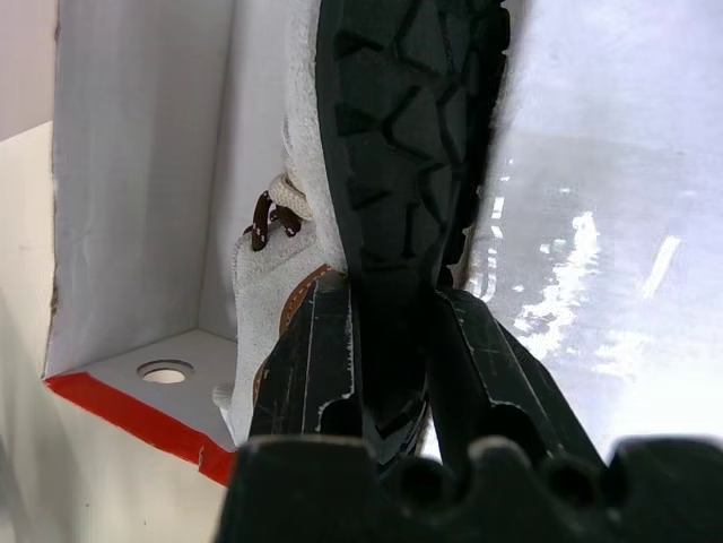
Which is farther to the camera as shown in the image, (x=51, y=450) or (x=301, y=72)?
(x=51, y=450)

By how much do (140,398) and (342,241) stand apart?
0.130 meters

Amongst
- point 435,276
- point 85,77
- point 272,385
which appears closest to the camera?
point 272,385

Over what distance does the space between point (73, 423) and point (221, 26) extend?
10.62 inches

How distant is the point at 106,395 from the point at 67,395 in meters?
0.013

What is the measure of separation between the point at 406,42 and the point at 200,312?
0.656 feet

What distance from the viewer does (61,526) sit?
0.316 meters

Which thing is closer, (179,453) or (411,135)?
(411,135)

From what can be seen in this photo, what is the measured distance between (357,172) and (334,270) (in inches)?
0.90

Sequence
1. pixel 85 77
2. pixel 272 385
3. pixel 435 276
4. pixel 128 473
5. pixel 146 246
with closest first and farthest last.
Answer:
1. pixel 272 385
2. pixel 435 276
3. pixel 85 77
4. pixel 146 246
5. pixel 128 473

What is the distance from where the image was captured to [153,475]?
0.886ft

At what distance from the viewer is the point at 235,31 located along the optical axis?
0.214 metres

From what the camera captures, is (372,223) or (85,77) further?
(85,77)

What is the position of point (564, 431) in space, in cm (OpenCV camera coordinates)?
(2.9, 2.3, 6.2)

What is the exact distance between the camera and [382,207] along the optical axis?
8.0 cm

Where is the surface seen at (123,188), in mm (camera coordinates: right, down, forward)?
(-93, -33, 179)

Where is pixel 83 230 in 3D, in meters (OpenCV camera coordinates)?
(-0.104, -0.015, 0.169)

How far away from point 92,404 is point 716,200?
0.696 feet

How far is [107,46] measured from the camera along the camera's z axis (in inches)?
5.81

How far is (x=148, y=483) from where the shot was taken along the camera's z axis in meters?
0.273

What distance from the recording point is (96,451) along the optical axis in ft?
0.957

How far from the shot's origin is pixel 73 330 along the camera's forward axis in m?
0.177

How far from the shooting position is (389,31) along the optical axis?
0.072m
